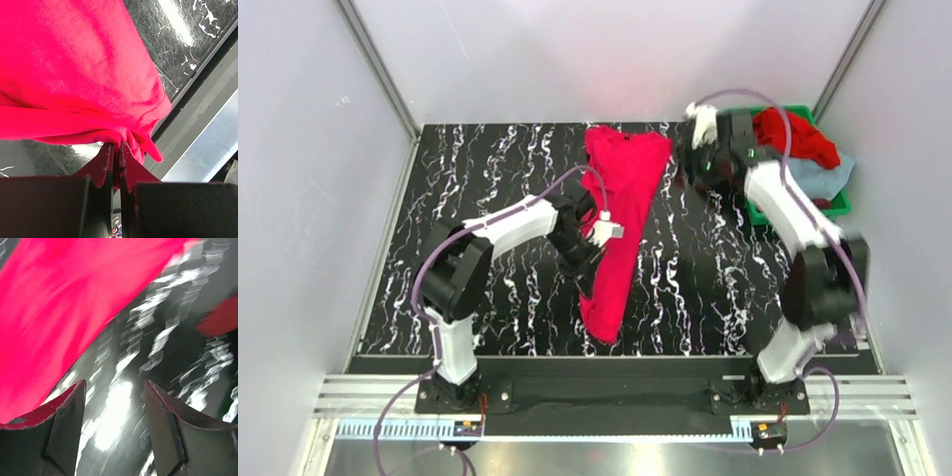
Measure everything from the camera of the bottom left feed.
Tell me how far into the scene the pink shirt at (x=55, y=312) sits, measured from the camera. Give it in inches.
12 in
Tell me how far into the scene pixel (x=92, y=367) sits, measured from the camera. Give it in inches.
12 in
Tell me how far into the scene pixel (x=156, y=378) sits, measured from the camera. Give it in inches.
12 in
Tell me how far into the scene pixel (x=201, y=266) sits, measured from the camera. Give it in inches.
11 in
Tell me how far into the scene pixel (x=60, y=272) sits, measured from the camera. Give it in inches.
12 in
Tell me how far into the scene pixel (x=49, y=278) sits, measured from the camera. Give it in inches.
12 in
